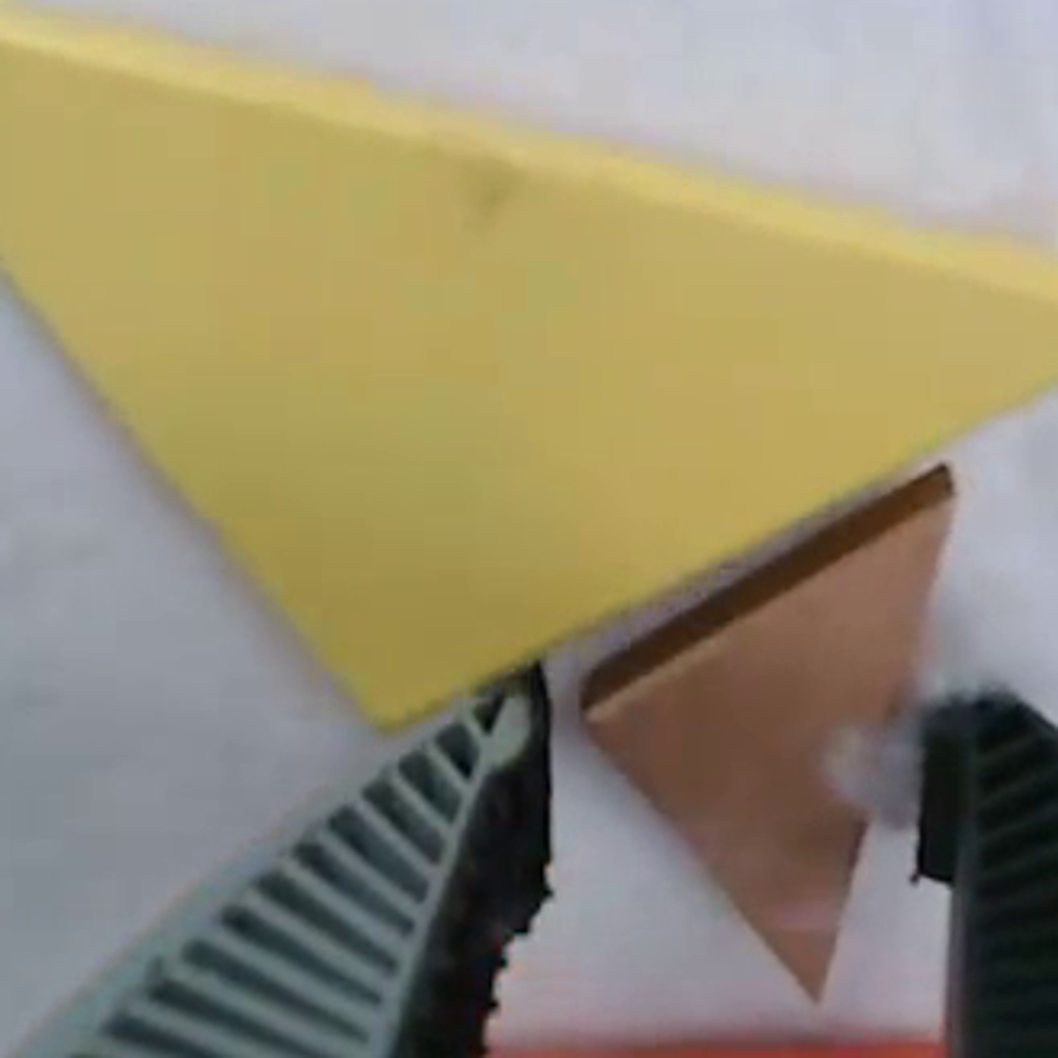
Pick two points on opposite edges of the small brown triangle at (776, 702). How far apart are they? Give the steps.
Real size ≈ 2.3 cm
Endpoints: (622, 656), (875, 732)
Size in pixels = √((875 - 622)² + (732 - 656)²) = 264 px
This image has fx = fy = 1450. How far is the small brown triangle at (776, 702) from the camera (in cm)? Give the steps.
Distance from the camera = focal length × real size / size in pixels = 1450 × 2.3 / 264 = 12.6 cm
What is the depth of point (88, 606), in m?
0.124
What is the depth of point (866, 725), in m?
0.123
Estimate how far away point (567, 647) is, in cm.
12.1
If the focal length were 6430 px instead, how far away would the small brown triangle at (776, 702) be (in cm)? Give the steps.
Distance from the camera = focal length × real size / size in pixels = 6430 × 2.3 / 264 = 56.0 cm
